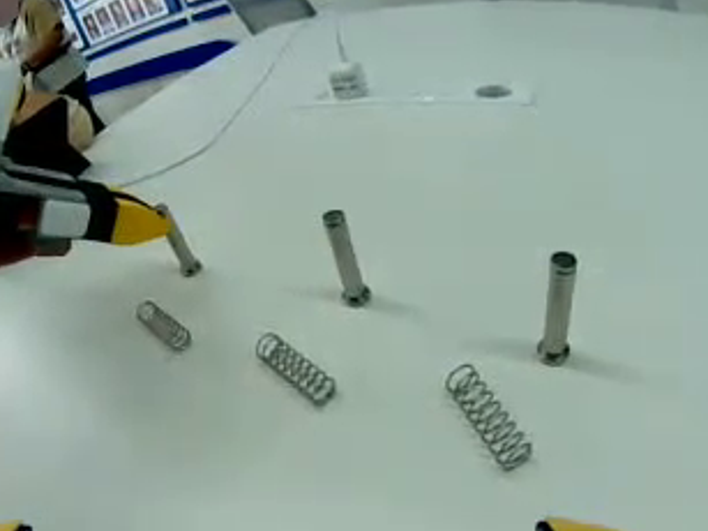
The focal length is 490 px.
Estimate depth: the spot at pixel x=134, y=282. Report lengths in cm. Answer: ~35.6 cm
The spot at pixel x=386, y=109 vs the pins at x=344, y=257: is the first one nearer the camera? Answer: no
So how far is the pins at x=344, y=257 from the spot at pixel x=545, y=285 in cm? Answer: ~11.4 cm
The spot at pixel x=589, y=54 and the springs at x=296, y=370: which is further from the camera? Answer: the spot at pixel x=589, y=54
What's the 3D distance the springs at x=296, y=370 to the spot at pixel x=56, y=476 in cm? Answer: ~15.5 cm
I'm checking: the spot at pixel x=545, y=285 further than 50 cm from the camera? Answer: no
